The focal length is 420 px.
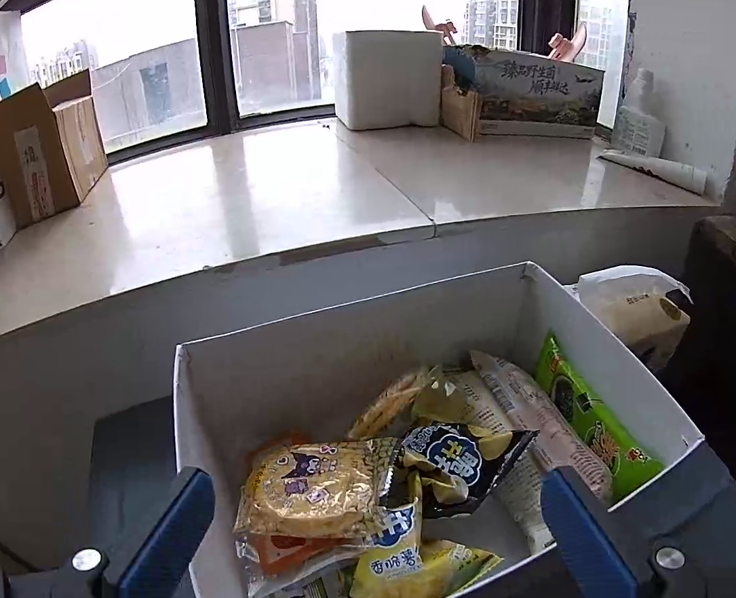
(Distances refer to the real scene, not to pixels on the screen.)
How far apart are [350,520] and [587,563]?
6.43 inches

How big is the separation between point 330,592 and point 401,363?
0.188 metres

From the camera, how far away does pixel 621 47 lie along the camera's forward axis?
2.024ft

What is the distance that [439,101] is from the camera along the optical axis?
0.670 meters

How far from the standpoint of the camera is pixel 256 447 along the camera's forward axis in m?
0.322

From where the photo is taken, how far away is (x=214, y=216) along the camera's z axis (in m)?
0.413

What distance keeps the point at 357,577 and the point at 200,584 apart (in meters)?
0.092

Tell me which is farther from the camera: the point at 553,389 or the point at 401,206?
the point at 401,206

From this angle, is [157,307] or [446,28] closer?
[157,307]

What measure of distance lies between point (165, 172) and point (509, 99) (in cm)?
57.0

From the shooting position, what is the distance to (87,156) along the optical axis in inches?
22.24

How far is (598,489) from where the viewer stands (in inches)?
8.86

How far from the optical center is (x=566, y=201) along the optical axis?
1.423 ft

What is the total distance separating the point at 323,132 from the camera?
68.3 cm

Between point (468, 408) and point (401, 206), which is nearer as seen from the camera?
point (468, 408)

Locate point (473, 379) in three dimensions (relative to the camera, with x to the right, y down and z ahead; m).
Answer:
(0.088, 0.066, 0.336)

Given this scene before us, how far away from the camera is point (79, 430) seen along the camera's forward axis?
353 mm

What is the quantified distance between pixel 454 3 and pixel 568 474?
0.991 m

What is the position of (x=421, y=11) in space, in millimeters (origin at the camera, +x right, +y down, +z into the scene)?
(96, -561, 663)

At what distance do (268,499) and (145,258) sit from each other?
253mm

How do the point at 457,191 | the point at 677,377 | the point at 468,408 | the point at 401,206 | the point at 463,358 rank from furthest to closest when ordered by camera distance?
the point at 677,377 > the point at 457,191 > the point at 401,206 > the point at 463,358 > the point at 468,408

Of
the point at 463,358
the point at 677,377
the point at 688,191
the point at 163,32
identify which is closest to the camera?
the point at 463,358

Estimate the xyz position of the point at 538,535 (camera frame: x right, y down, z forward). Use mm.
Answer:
(114, 154, 228)
